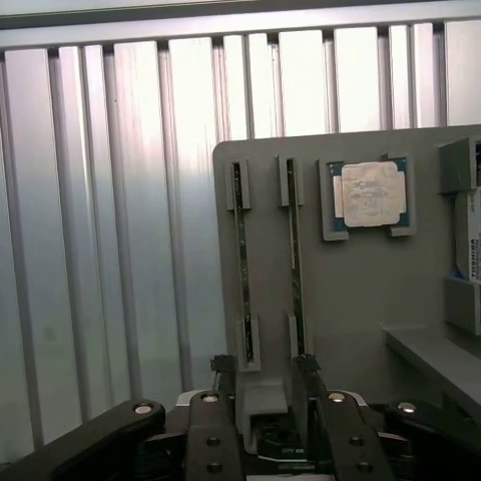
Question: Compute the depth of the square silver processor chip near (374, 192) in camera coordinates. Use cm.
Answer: 26.9 centimeters

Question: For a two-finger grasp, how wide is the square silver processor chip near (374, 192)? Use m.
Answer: 0.044 meters

